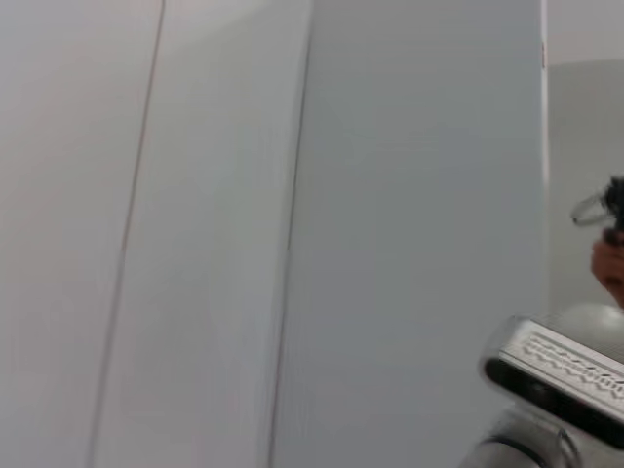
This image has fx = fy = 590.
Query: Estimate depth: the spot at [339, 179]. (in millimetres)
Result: The camera sees the spot at [339, 179] at a depth of 973 mm.
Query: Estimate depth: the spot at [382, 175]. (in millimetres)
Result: The camera sees the spot at [382, 175] at a depth of 945 mm.
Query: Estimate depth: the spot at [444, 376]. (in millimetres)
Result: The camera sees the spot at [444, 376] at a depth of 833 mm.
